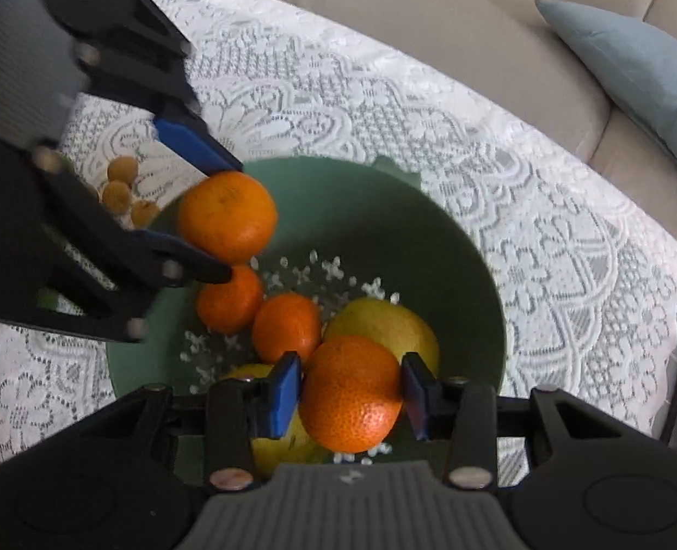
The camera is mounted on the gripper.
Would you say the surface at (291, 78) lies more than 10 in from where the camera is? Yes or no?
yes

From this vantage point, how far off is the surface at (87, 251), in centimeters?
approximately 11.3 cm

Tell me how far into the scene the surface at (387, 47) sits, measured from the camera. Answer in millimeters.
approximately 476 mm

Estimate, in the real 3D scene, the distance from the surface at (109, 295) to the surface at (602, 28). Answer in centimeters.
approximately 72.9 cm

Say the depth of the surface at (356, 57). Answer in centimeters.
approximately 45.3 cm

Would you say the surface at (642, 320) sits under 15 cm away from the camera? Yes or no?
no

